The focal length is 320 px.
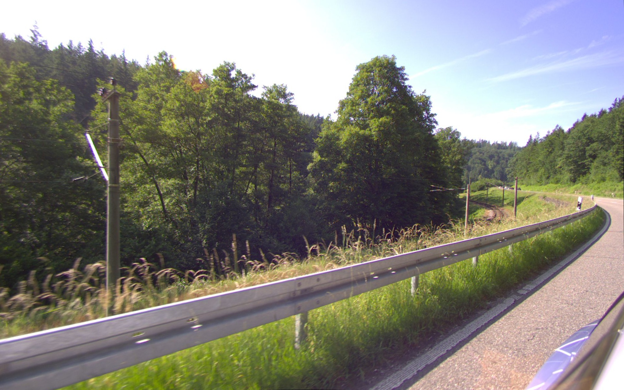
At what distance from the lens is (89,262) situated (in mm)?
19877

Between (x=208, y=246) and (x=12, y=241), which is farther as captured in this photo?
(x=208, y=246)

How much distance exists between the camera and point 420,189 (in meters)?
45.3

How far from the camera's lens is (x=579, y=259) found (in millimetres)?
7447

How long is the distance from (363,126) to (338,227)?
13.0 metres

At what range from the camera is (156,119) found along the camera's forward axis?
36.8 meters

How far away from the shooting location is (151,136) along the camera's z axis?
98.9ft

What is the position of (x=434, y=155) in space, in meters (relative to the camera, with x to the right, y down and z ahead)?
(22.91, -6.24, 58.33)

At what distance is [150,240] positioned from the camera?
76.7 ft

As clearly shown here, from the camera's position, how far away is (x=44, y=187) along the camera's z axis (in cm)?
2031

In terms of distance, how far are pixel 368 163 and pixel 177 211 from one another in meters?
26.4

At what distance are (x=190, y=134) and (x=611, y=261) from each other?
106 ft

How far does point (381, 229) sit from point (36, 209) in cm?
4045

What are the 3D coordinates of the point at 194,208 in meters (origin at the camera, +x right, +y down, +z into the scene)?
(-9.98, 1.49, 28.32)

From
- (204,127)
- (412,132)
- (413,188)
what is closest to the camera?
(204,127)

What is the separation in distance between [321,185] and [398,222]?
11747 mm

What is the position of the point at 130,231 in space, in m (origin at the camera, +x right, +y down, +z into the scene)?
(-12.69, 2.77, 23.09)

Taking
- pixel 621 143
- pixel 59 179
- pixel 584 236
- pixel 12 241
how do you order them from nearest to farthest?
pixel 584 236 < pixel 12 241 < pixel 59 179 < pixel 621 143

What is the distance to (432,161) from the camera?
57.3 meters

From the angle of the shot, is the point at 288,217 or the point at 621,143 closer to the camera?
the point at 288,217

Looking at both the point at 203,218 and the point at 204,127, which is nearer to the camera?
the point at 203,218

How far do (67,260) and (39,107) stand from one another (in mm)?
12526

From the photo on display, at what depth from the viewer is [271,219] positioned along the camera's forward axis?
116 ft
